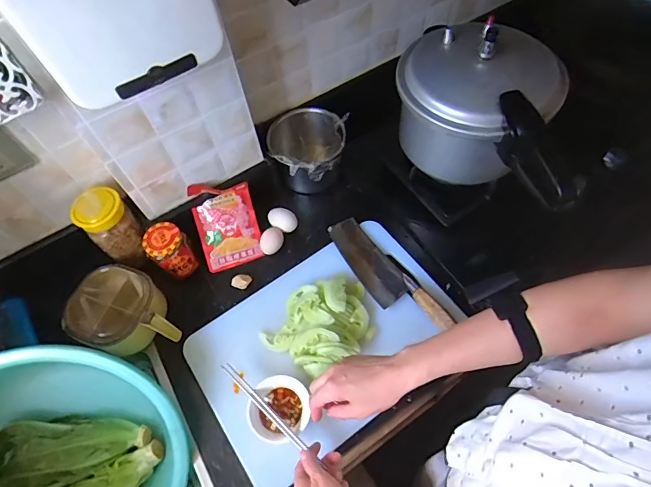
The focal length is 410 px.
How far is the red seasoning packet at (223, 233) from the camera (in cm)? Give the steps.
Opposite edges: (220, 191), (242, 264)
Real size ≈ 14.9 cm
Size in pixels = sqrt((242 - 220)^2 + (264 - 191)^2) = 76 px
Depth = focal length * real size / size in pixels = 410 * 14.9 / 76 = 80.4 cm
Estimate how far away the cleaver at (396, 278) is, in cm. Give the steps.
Opposite edges: (336, 223), (442, 330)
Real size ≈ 27.6 cm
Size in pixels = sqrt((442 - 336)^2 + (330 - 223)^2) = 151 px
Depth = focal length * real size / size in pixels = 410 * 27.6 / 151 = 74.9 cm
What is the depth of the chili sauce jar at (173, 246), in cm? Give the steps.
Opposite edges: (148, 228), (193, 272)
Real size ≈ 11.8 cm
Size in pixels = sqrt((193 - 148)^2 + (272 - 228)^2) = 63 px
Depth = focal length * real size / size in pixels = 410 * 11.8 / 63 = 76.8 cm
